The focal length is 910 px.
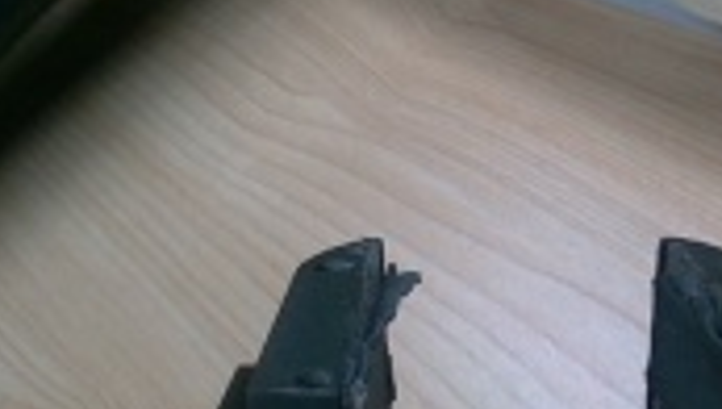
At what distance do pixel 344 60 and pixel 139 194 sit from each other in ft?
0.257

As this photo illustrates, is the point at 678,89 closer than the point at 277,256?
Yes

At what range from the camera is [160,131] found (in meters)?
0.316

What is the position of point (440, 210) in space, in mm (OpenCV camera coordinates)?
(22, 2, 245)

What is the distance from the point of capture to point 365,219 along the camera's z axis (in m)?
0.254

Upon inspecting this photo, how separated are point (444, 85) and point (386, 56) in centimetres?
2.8

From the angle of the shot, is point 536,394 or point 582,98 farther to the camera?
point 582,98

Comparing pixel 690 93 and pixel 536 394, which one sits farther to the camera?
pixel 690 93

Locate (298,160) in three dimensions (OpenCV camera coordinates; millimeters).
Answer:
(-18, -13, 280)

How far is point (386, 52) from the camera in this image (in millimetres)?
295

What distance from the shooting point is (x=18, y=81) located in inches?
14.62

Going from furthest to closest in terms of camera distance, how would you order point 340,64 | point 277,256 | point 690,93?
1. point 340,64
2. point 277,256
3. point 690,93

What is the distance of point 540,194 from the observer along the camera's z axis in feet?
0.772

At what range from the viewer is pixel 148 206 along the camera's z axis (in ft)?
0.965

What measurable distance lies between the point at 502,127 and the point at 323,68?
74mm

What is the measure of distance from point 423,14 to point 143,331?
13.3 centimetres

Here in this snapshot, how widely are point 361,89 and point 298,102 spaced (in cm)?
2.2

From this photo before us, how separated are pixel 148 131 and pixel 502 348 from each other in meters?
0.161

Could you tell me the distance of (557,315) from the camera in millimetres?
211

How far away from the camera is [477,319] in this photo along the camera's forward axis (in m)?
0.219

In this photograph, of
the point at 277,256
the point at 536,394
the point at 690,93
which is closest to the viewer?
the point at 536,394

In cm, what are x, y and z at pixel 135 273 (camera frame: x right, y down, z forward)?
(-6.6, 2.1, 27.8)

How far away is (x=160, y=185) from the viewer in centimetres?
29.8
